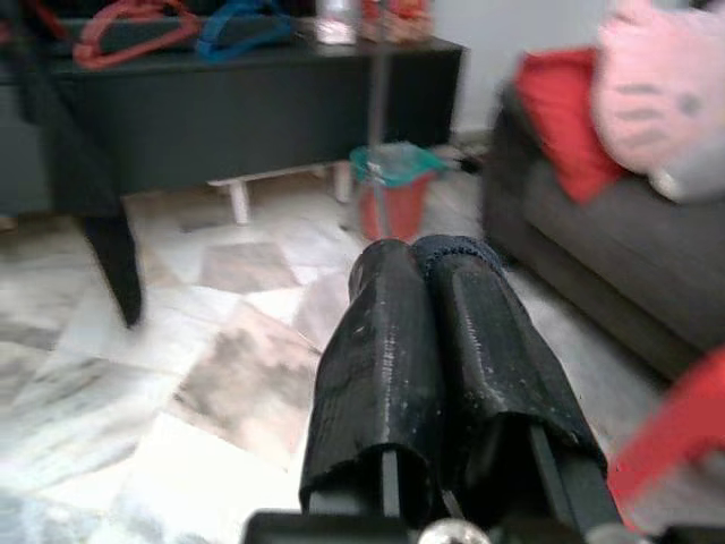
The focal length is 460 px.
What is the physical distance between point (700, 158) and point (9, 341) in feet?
5.078

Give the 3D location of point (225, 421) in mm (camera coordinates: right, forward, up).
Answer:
(-285, 951, -319)

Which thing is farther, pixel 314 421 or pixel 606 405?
pixel 606 405

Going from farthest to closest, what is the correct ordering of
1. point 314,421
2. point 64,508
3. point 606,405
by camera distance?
point 606,405
point 64,508
point 314,421

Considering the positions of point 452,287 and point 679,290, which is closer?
point 452,287

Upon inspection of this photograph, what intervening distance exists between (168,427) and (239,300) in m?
0.390

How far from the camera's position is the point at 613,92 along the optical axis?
0.928m

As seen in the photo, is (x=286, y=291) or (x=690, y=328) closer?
(x=690, y=328)

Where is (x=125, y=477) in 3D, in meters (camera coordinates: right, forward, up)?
(-0.441, 0.846, -0.390)

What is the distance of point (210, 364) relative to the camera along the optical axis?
1062mm

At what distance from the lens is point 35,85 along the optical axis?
0.805 meters

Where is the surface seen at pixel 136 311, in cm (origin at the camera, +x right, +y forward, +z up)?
(-53.1, 107.4, -10.3)

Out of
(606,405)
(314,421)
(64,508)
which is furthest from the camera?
(606,405)

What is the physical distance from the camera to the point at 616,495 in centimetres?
72.9

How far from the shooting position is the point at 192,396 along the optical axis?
3.247ft

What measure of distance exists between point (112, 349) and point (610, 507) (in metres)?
1.190

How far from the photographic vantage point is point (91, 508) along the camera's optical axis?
0.801 meters

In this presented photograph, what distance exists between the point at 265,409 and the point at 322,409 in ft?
3.221

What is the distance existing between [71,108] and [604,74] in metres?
1.056

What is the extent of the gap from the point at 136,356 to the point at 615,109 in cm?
117.1

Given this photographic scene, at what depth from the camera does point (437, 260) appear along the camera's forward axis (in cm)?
8.1

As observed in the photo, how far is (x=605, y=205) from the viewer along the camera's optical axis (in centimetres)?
101.5

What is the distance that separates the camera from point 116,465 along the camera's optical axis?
86.1 cm
